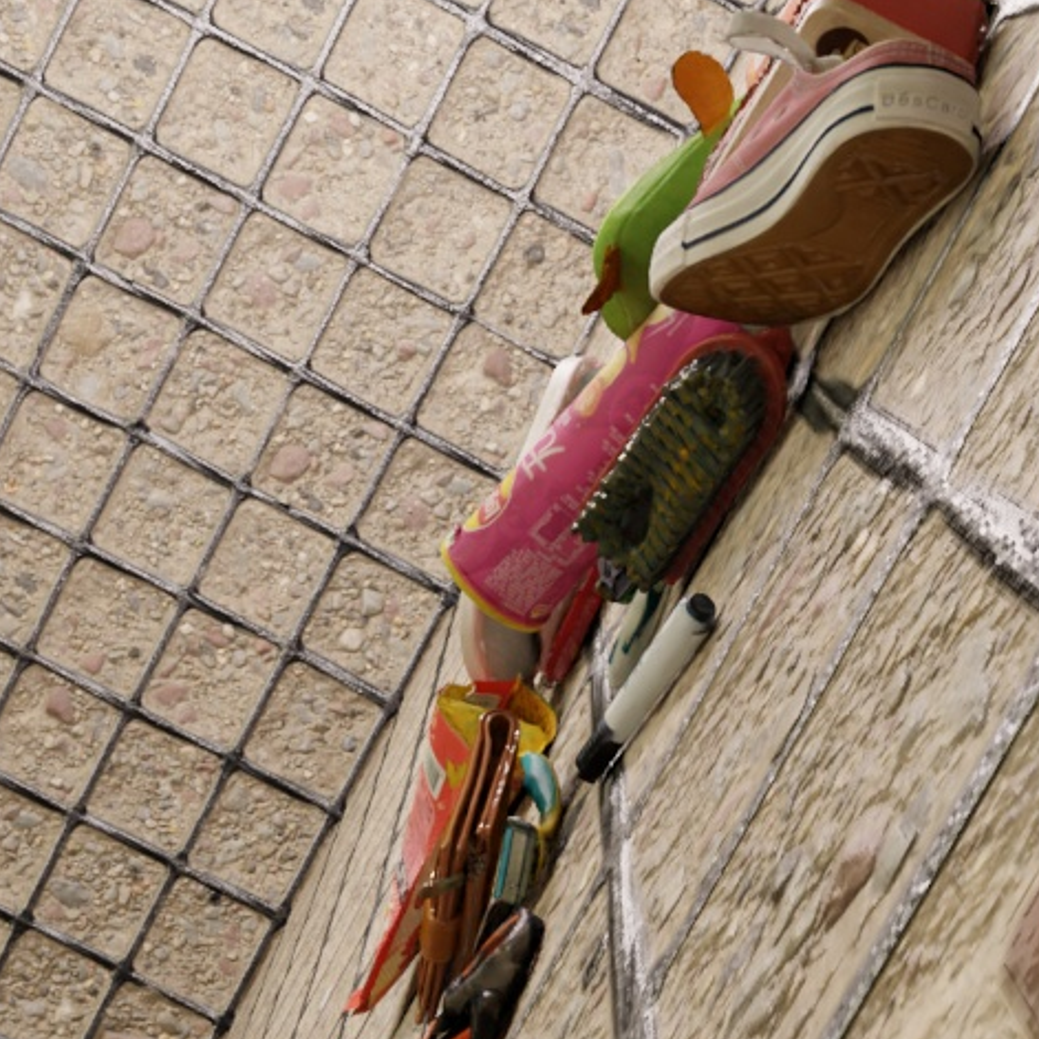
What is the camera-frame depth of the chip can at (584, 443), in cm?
107.2
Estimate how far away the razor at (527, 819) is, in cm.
101.0
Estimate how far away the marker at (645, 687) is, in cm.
90.5
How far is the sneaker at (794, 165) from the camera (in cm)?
89.4
